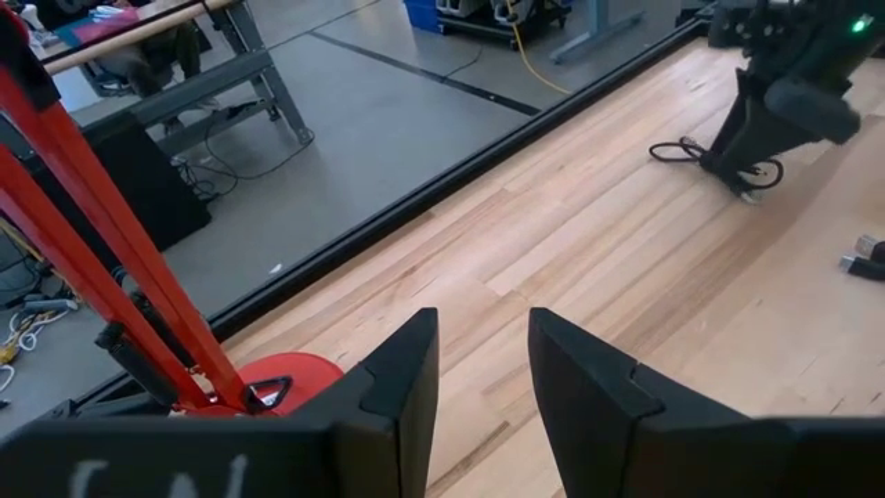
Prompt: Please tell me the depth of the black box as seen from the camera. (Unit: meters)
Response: 2.176

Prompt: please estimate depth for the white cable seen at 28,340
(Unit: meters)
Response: 1.990

